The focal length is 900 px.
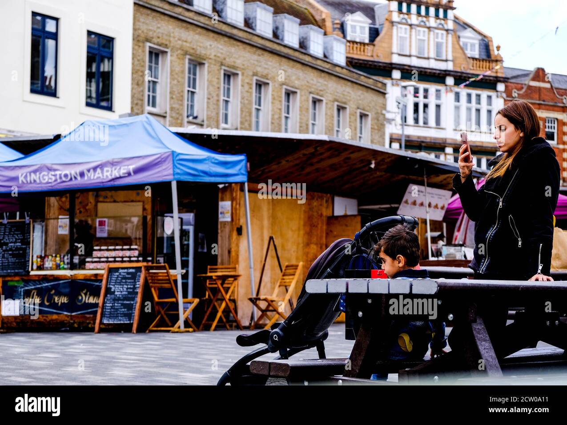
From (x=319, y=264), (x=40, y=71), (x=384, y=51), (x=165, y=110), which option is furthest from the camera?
(x=384, y=51)

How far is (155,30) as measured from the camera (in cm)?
2646

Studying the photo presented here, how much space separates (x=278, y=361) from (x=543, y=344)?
321 inches

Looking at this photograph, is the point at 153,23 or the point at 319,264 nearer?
the point at 319,264

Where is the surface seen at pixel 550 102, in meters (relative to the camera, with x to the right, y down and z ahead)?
(15.61, -6.40, 52.43)

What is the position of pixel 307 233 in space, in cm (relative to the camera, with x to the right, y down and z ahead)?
(47, 41, 1783)

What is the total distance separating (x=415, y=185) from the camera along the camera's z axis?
62.2ft

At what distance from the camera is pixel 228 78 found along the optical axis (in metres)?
30.1

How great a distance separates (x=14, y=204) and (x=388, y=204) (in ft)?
25.4

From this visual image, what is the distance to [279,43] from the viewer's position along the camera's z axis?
3212cm

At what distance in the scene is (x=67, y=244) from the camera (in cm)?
1536

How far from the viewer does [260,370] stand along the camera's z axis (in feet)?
16.0

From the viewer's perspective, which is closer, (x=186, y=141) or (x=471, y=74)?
(x=186, y=141)

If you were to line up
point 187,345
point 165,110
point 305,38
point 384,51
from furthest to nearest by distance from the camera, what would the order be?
point 384,51
point 305,38
point 165,110
point 187,345

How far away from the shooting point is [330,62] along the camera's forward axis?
34753 millimetres

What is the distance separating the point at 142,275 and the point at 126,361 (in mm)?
4932

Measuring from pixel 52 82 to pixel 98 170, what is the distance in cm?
1066

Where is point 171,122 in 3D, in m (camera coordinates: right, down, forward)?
(-3.38, -2.72, 27.09)

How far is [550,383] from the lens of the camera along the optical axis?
4.19 m

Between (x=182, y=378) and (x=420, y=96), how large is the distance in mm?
42383

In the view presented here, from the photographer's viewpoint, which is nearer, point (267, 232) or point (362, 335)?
point (362, 335)

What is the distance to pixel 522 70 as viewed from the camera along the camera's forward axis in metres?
56.4

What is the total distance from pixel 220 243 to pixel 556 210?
6.49 m
